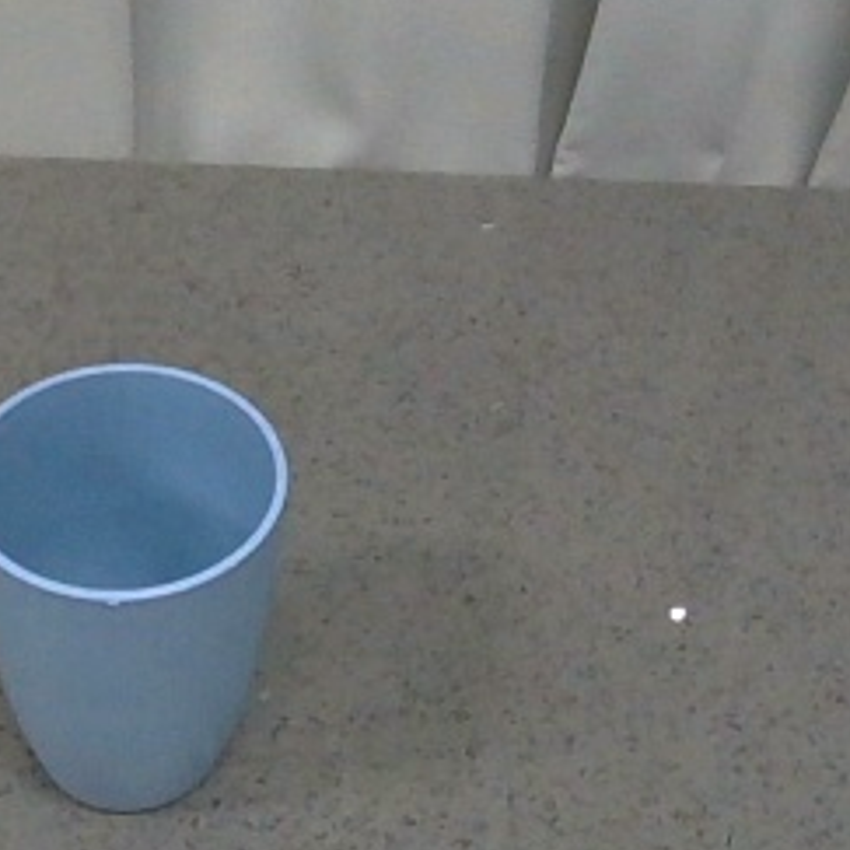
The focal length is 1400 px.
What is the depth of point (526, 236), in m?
0.625
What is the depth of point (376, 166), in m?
0.664
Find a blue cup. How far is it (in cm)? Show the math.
Pixel: (120, 494)
Edge pixels: (122, 365), (122, 809)
Apparent span = 809 - 365 = 444 px
Real span: about 11.8 cm
Depth = focal length * real span / apparent span = 1400 * 11.8 / 444 = 37.2 cm
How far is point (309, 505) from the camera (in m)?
0.480
